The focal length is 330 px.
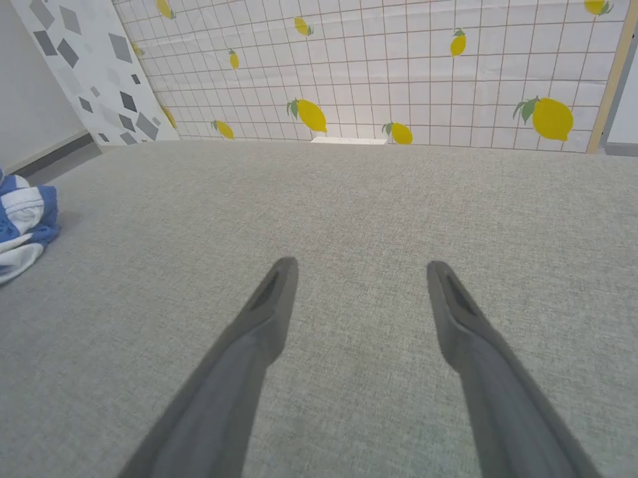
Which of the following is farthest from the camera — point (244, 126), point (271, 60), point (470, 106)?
point (244, 126)

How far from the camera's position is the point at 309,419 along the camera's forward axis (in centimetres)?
13.1

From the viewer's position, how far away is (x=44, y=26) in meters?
1.152

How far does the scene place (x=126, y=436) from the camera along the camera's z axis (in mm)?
146

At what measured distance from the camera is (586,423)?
0.106 m

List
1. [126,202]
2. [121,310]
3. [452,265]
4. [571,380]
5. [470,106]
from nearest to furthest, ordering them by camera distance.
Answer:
[571,380]
[452,265]
[121,310]
[126,202]
[470,106]

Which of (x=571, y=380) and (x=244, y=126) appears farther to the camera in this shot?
(x=244, y=126)

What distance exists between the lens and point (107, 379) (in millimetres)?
171

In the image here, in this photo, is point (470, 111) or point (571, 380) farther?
point (470, 111)

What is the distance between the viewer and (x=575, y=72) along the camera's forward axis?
565 millimetres

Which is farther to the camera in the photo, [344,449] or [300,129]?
[300,129]

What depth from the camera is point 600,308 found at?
136mm

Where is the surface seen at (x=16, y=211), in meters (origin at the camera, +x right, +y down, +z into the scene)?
(-0.238, -0.022, 0.275)

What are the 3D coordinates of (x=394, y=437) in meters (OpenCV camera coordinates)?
(0.028, 0.074, 0.119)

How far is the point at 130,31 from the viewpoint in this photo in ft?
3.263

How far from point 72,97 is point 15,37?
11.87 inches

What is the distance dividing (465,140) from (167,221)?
697mm

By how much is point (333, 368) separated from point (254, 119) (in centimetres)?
97.1

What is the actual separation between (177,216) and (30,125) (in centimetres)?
191.5

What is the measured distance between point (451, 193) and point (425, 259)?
0.075 metres

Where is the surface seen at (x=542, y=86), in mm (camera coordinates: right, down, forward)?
(444, -304, 604)

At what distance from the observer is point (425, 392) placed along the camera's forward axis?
128 mm

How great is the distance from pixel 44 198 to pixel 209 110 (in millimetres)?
869
